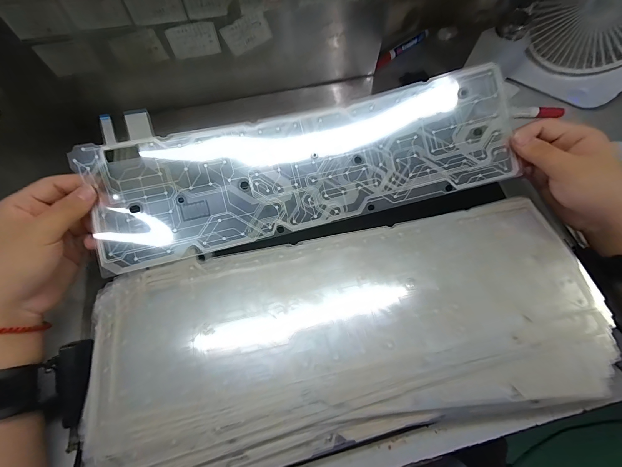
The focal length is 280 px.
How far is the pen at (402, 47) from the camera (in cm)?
49.2
